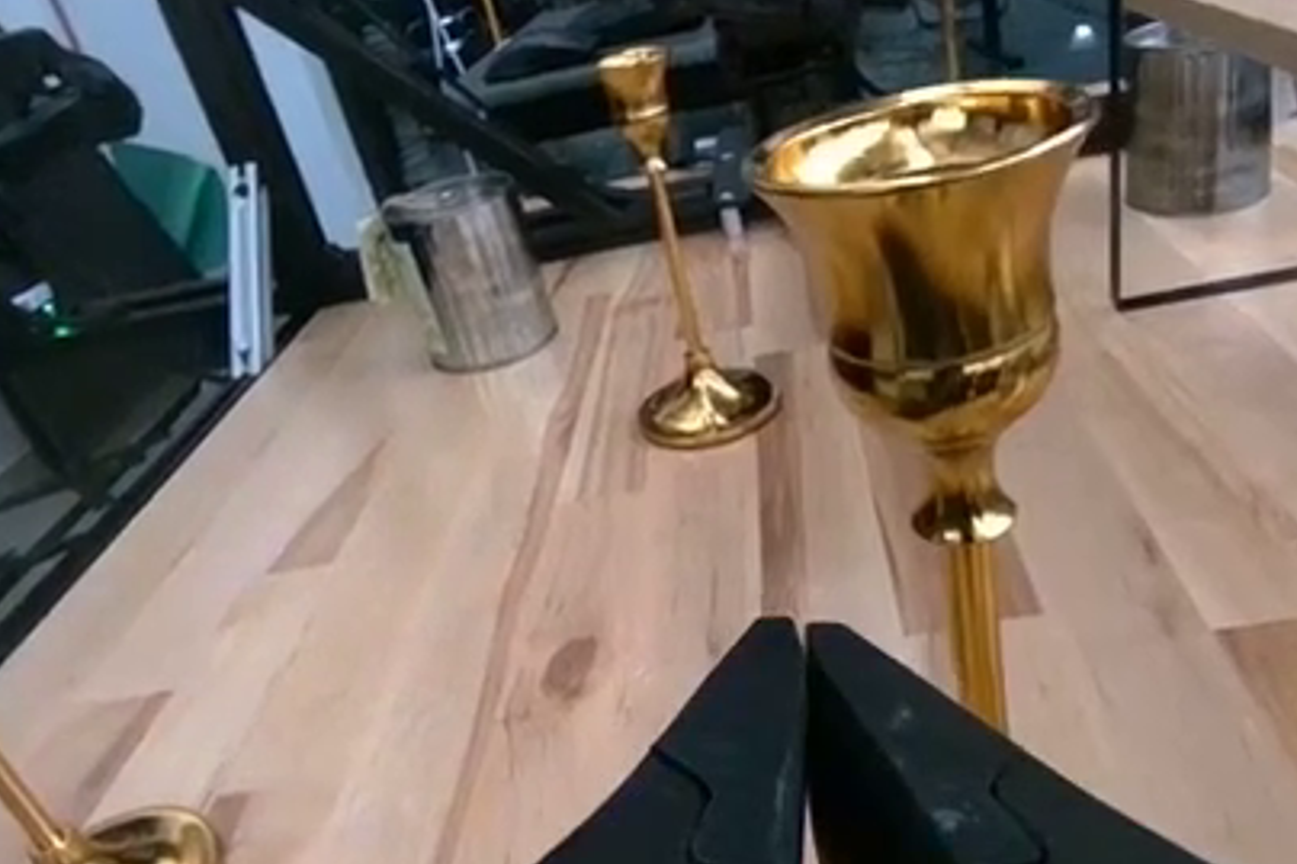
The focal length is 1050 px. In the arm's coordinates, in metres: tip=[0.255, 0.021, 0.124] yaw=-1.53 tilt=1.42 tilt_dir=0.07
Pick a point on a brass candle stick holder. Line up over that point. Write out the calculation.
Brass candle stick holder: pixel (152, 849)
Spot straight below the gripper: below the picture
Offset right in the picture ≈ -0.210 m
Offset up in the picture ≈ 0.125 m
Picture right, in the arm's axes = (cos(yaw), sin(yaw)) = (cos(-1.53), sin(-1.53)) = (0.041, -0.999)
Picture up, in the arm's axes = (-sin(yaw), cos(yaw)) = (0.999, 0.041)
Move = offset right * picture right + offset up * picture up = -0.210 * (0.041, -0.999) + 0.125 * (0.999, 0.041) = (0.116, 0.215) m
New position = tip + move = (0.255, 0.021) + (0.116, 0.215) = (0.371, 0.236) m
Distance to move = sqrt(0.116^2 + 0.215^2) = 0.244 m
Lined up to begin with (within 0.02 m)? 0.244 >= 0.02, so no
